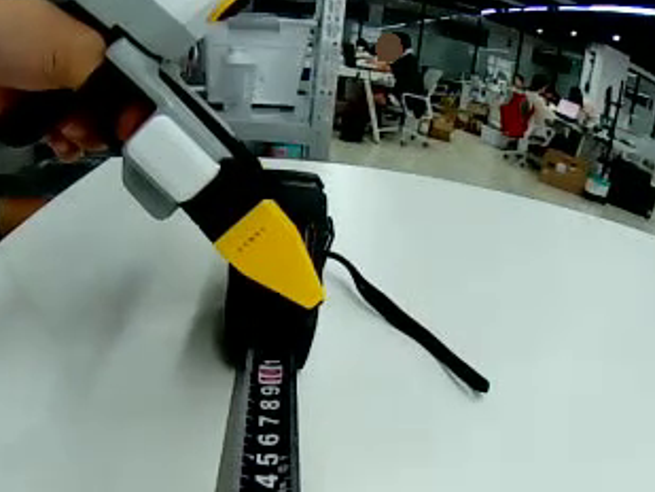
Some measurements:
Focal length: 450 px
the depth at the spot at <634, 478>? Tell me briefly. Estimated at 17.9 cm.
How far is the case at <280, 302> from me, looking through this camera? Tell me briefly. 20.8 cm or so.
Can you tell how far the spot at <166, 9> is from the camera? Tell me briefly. 15.2 cm.
